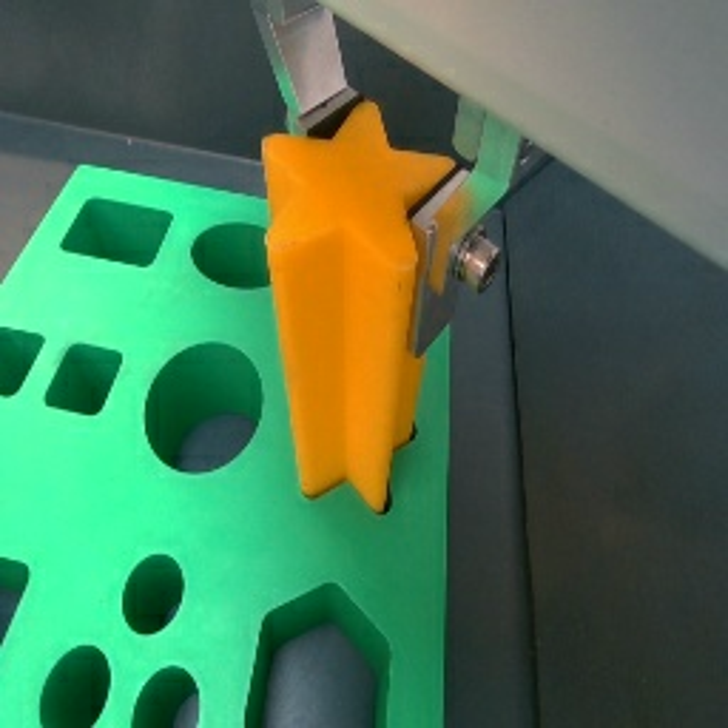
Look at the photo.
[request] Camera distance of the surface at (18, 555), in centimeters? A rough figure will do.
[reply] around 17 centimeters
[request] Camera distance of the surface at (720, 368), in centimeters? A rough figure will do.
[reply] around 19 centimeters
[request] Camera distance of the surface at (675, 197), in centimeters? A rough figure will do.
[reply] around 6 centimeters
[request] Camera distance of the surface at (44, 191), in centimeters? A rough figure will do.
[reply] around 33 centimeters
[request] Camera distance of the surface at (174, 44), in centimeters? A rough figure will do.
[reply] around 33 centimeters
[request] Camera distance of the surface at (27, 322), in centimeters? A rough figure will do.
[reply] around 21 centimeters
